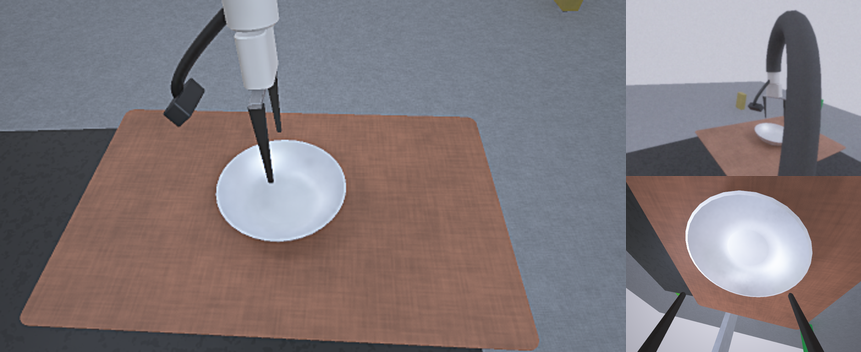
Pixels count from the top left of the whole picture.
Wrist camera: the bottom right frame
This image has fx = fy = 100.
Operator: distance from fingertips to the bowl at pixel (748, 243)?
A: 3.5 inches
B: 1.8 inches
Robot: A: 3.5 inches
